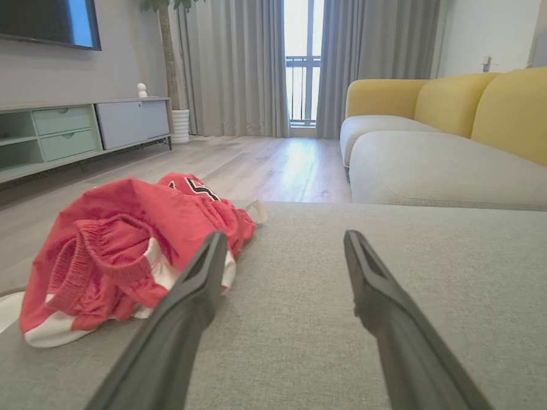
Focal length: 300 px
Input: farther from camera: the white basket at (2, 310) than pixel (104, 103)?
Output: No.
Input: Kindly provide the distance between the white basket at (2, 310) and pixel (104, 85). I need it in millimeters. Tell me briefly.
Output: The straight-line distance between the white basket at (2, 310) and pixel (104, 85) is 2513 mm.
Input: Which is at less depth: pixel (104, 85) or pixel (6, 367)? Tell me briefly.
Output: Weighing pixel (104, 85) against pixel (6, 367) for camera distance, the nearer is pixel (6, 367).
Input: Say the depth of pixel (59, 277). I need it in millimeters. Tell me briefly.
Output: The camera is separated from pixel (59, 277) by 263 mm.
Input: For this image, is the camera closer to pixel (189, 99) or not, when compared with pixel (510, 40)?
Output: No.
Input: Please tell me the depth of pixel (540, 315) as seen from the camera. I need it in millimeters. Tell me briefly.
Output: Along the camera's viewing axis, pixel (540, 315) is 233 mm out.
